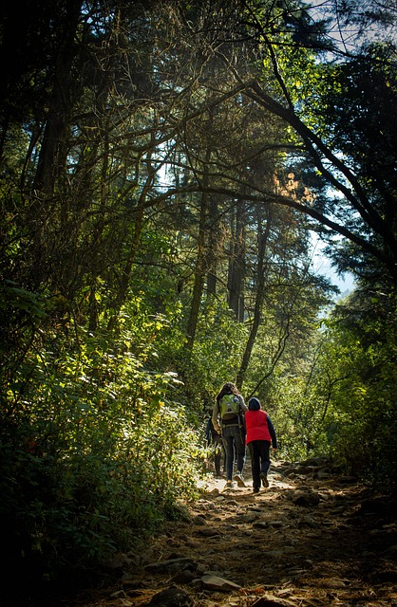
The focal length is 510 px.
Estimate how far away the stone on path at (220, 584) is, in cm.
390.0
